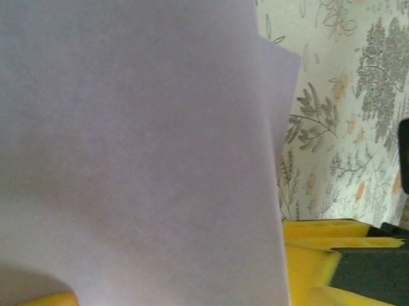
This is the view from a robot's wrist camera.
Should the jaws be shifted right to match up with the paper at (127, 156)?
No.
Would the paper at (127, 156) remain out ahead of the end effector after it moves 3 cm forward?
No.
